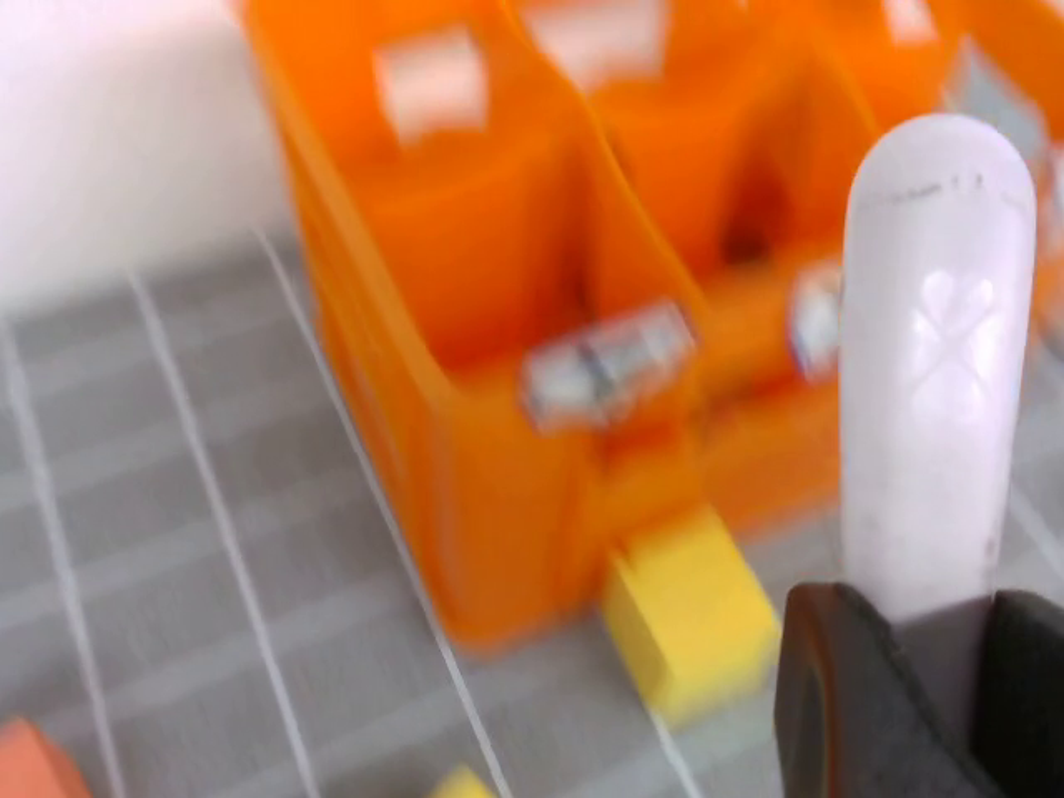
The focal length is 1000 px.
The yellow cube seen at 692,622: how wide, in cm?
The span of the yellow cube seen at 692,622 from edge to edge is 4.7 centimetres.

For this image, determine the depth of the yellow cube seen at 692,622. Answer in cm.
The camera sees the yellow cube seen at 692,622 at a depth of 27.9 centimetres.

